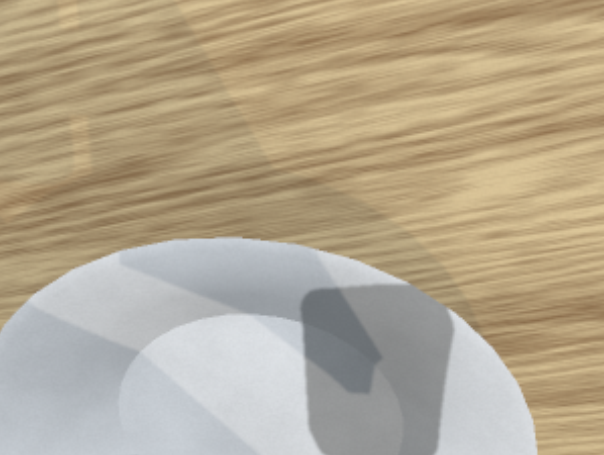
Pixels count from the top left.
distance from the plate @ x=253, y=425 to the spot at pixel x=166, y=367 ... 1.2 inches
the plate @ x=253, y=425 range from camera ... 7.0 inches
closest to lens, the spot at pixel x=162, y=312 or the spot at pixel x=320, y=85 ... the spot at pixel x=320, y=85
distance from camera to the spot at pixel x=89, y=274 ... 5.4 inches
